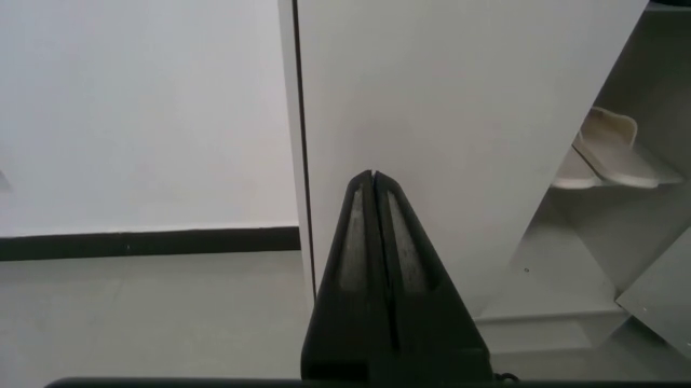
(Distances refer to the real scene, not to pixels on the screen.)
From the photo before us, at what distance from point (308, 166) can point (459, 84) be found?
0.12 meters

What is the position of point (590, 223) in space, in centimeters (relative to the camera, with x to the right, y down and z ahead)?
(41.1, 4.3, 58.3)

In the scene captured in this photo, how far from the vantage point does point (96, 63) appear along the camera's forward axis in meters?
0.47

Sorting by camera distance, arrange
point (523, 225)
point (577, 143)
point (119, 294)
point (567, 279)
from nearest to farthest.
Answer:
point (523, 225), point (577, 143), point (567, 279), point (119, 294)

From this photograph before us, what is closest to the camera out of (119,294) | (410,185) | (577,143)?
(410,185)

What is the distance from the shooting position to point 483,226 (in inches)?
13.81

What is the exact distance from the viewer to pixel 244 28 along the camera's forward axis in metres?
0.45

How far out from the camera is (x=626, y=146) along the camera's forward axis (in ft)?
1.48

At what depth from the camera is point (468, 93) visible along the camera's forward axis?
0.821 feet

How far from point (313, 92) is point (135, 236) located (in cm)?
61.0

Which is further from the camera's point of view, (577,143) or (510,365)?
(510,365)

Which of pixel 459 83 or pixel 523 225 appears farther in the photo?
pixel 523 225

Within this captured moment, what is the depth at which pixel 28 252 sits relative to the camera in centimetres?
69.6

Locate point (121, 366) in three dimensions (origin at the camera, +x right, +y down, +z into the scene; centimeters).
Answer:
(-36.4, 27.7, 57.3)

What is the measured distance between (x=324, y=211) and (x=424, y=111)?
117mm

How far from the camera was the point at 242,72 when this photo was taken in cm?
49.1

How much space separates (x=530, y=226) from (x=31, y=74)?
0.80 metres

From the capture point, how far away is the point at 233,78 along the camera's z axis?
0.49 meters

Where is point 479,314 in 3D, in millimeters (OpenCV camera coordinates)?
(182, 155, 469)

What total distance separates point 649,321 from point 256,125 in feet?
2.05

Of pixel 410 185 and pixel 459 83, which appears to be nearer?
pixel 459 83

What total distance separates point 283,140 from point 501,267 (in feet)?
1.20

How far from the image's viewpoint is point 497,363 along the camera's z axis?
1.927 feet
